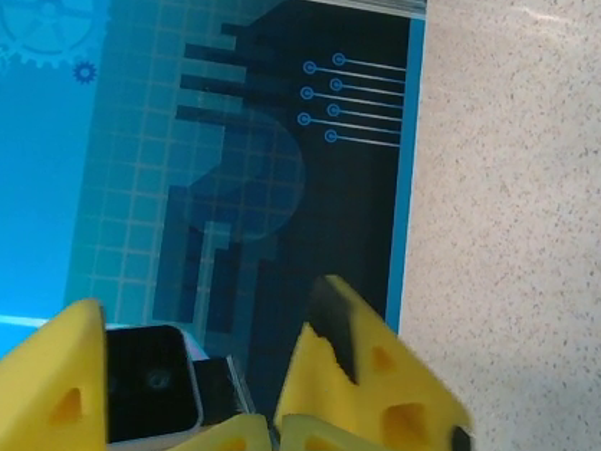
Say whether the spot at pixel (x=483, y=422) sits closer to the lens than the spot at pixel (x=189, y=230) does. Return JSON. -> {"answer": true}
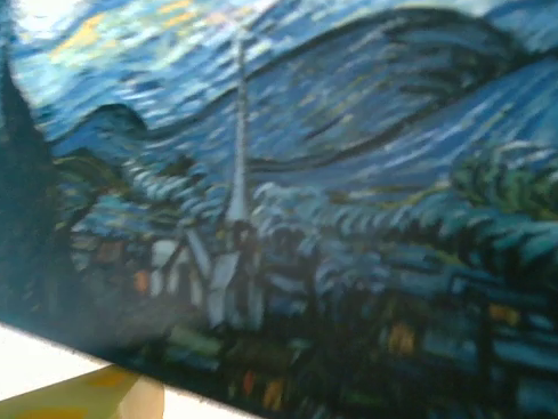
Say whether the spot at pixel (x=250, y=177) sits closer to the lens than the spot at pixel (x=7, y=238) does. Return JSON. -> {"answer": true}
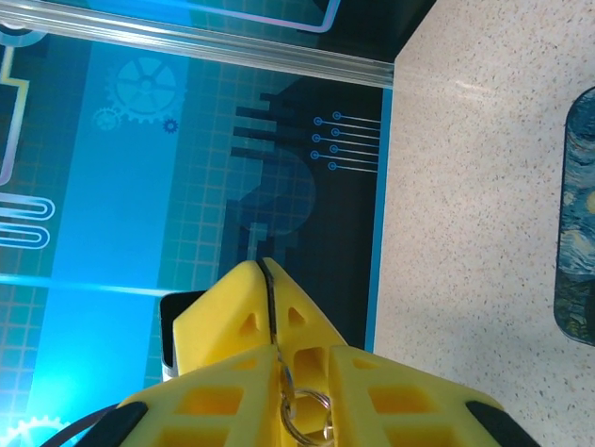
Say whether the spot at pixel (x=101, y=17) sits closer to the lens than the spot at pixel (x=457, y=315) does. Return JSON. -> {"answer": false}
